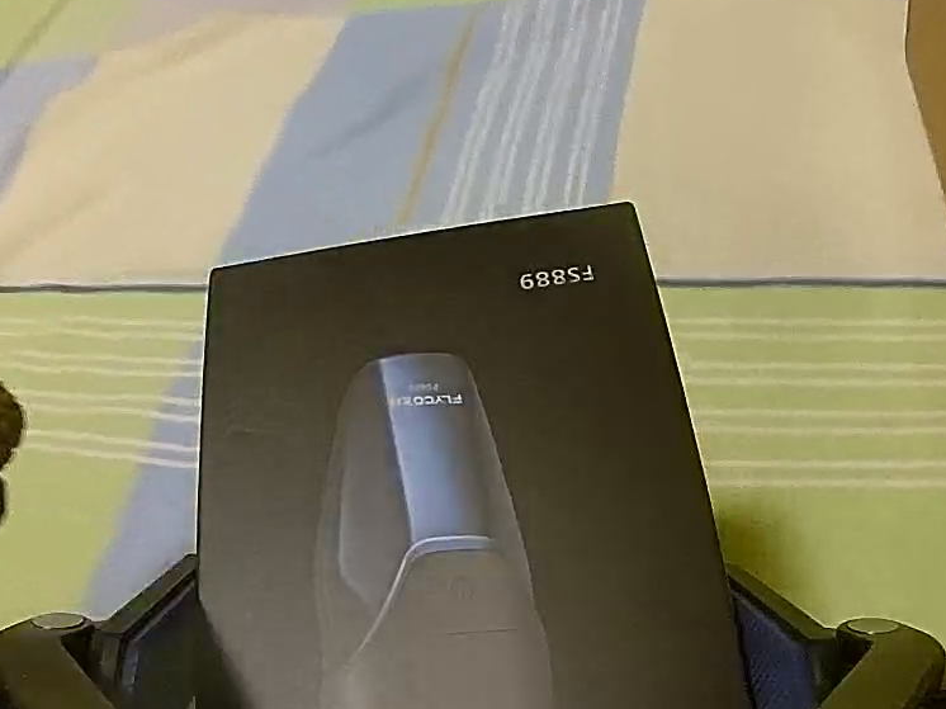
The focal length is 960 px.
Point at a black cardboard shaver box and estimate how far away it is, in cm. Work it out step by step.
Pixel: (463, 581)
Edges: (201, 586), (710, 513)
Span in the image = √((710 - 201)² + (586 - 513)²) = 514 px
Real span ≈ 7.0 cm
Depth = focal length · real span / span in the image = 960 · 7.0 / 514 = 13.1 cm
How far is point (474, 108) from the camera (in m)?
0.383
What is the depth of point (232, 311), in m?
0.150
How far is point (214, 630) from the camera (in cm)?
12.2
